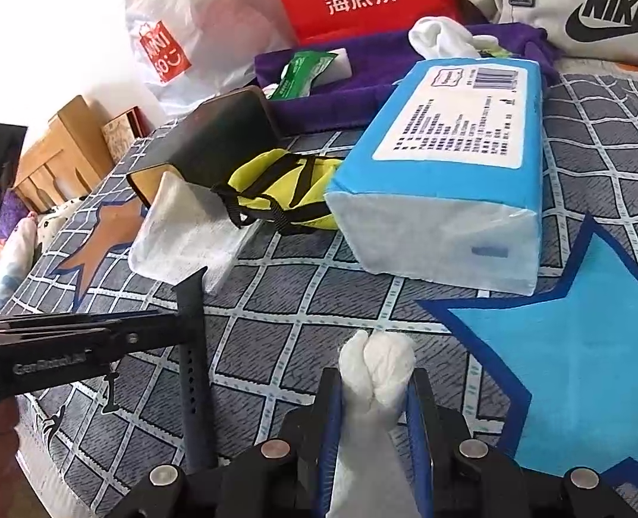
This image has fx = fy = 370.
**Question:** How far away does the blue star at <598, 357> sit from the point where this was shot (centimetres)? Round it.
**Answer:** 11 cm

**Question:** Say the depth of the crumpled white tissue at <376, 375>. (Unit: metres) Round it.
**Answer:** 0.11 m

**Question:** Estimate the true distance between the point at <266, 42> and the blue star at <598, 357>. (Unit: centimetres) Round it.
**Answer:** 54 cm

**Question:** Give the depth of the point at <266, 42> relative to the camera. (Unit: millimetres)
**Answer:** 468 mm

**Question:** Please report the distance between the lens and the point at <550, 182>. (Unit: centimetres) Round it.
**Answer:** 18 cm

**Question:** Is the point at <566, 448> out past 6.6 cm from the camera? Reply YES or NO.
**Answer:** YES

